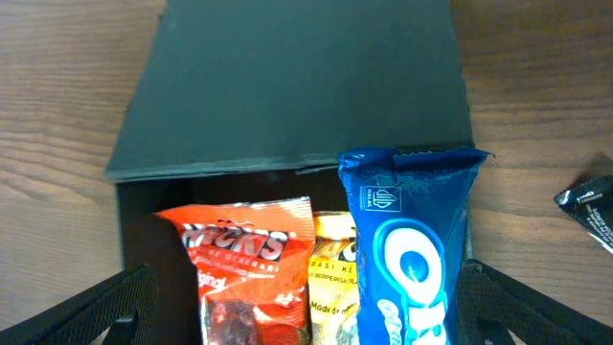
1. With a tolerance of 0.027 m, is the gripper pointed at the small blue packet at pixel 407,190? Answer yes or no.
No
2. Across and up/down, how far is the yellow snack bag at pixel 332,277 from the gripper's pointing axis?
Right 16 mm; down 57 mm
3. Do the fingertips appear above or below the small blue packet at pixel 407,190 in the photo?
Below
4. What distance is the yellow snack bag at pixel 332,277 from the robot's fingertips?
Approx. 86 mm
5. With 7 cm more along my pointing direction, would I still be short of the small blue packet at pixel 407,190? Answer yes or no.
No
